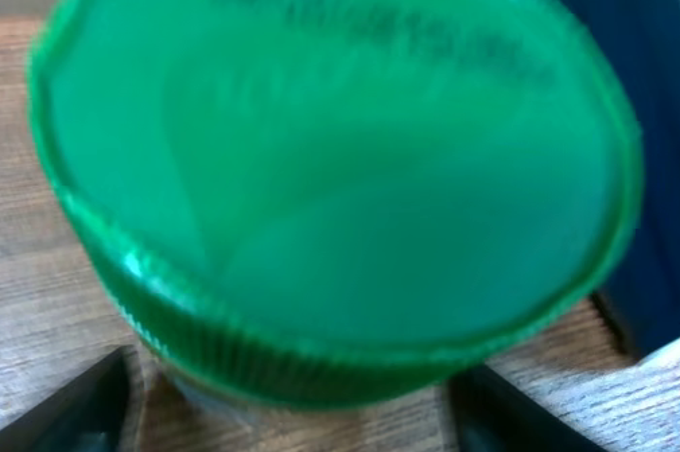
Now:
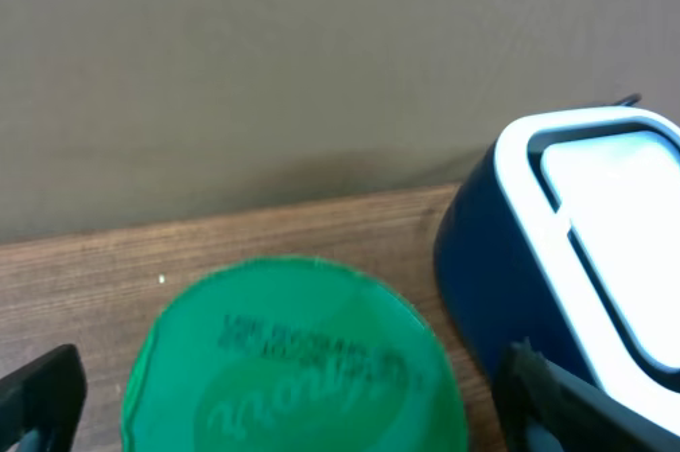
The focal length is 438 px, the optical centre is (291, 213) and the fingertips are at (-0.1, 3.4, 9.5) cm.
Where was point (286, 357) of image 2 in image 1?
[325, 24]
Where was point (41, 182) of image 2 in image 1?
out of view
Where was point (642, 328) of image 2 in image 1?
out of view
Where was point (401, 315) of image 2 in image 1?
out of view
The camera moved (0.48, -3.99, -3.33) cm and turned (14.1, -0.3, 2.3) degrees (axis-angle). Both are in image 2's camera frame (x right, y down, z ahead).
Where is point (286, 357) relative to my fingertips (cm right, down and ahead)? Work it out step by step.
In image 1: (325, 24)
Lens distortion: small
With the camera's turn undone = (325, 24) rotated by (-14.1, 0.3, -2.3) degrees = (320, 141)
Shift in y = 141 - 357 = -216 px
Pixels from centre = 141 - 213 = -72 px
Depth = (focal length * move down - pixels from centre * move ahead) / shift = (438 * (-3.99) - (-72) * (-3.33)) / (-216) = (-1747.62 - 239.76) / (-216) = -1987.38 / (-216) = 9.2 cm
Right of the camera = (x - centre x) * depth / focal length = (286 - 291) * 9.2 / 438 = -0.1 cm
Down from the camera = (y - centre y) * depth / focal length = (357 - 213) * 9.2 / 438 = 3.0 cm
Offset = (right, down, depth) - fingertips = (-0.1, 3.0, 9.2) - (-0.1, 3.4, 9.5) = (0.0, -0.4, -0.3) cm
Between the fingers? yes
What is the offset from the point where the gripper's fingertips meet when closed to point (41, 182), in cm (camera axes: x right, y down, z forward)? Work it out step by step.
In image 1: out of view, so can't triangulate
Depth ≈ 18.9 cm
Right of the camera = (x - centre x) * depth / focal length = (41 - 291) * 18.9 / 438 = -10.8 cm
Down from the camera = (y - centre y) * depth / focal length = (182 - 213) * 18.9 / 438 = -1.3 cm
Offset = (right, down, depth) - fingertips = (-10.8, -1.3, 18.9) - (-0.1, 3.4, 9.5) = (-10.7, -4.7, 9.4) cm
Between the fingers? no
